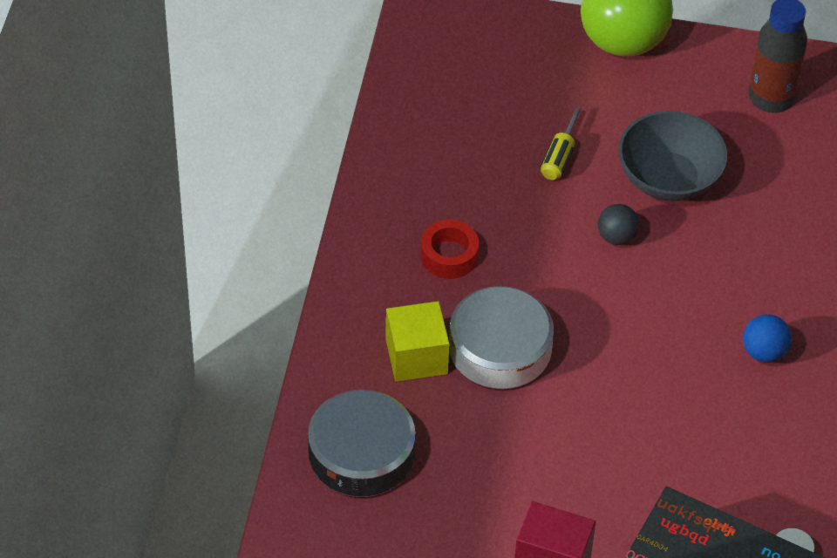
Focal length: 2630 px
A string stretched from the ball at (767,338) to the bowl at (672,155) would measure 0.23m.
As the crow flies, the bottle at (779,57) to point (667,499) is 0.46m.
The actual distance between point (572,424) and point (697,139) is close to 0.31m.
The camera is separated from the bowl at (672,155) by 2.30m.
Seen from the camera, the bottle at (779,57) lies at a depth of 2.28m.
The camera is separated from the ball at (767,338) by 2.14m.
The distance from point (212,490) to point (800,534) is 1.03m.
